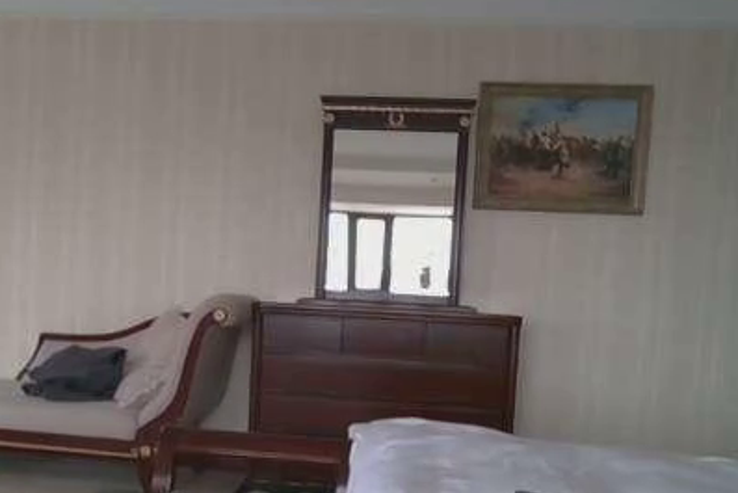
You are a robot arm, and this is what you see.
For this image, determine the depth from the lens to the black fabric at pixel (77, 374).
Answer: about 128.4 in
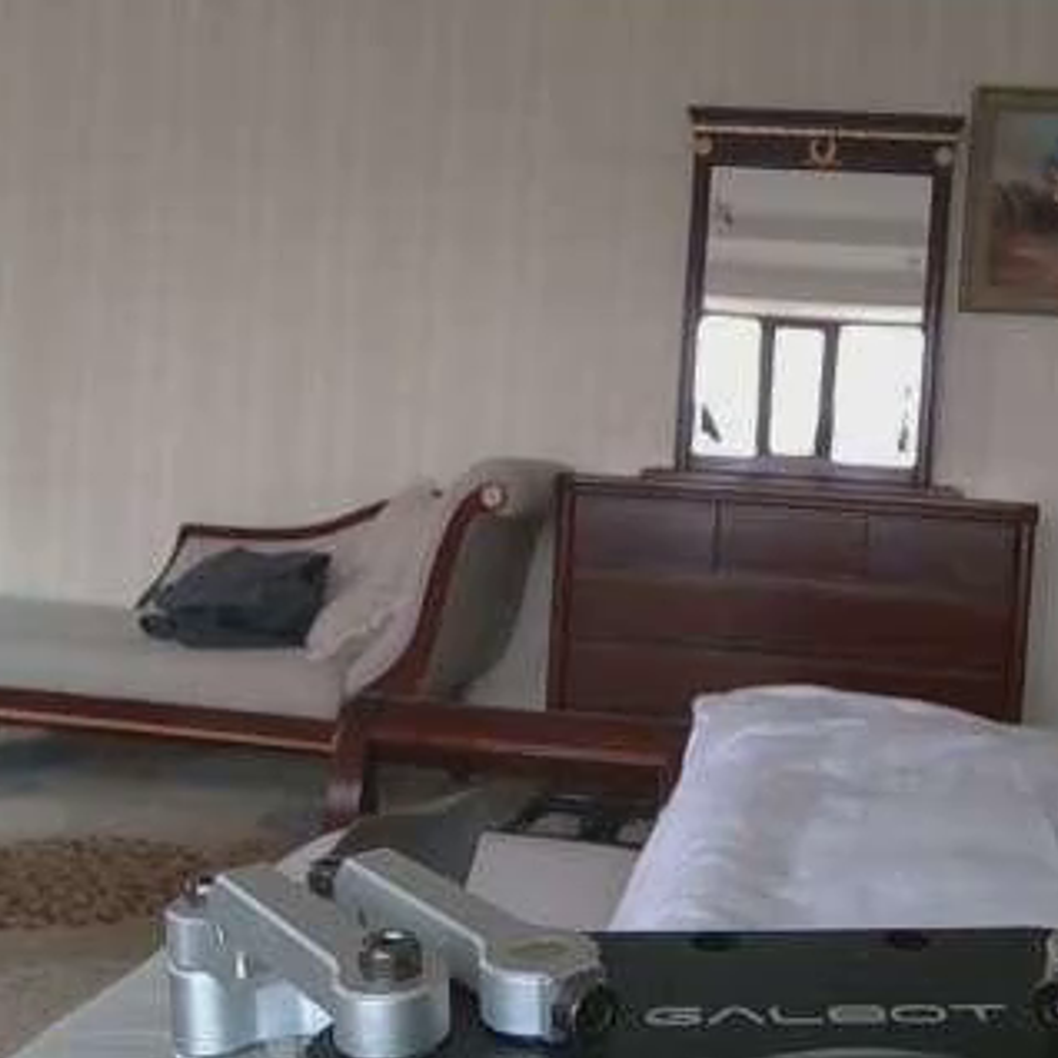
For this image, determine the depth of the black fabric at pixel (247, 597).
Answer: about 127.8 in
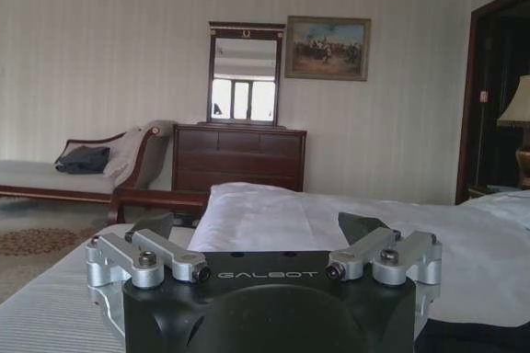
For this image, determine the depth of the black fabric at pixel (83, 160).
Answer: about 124.9 in
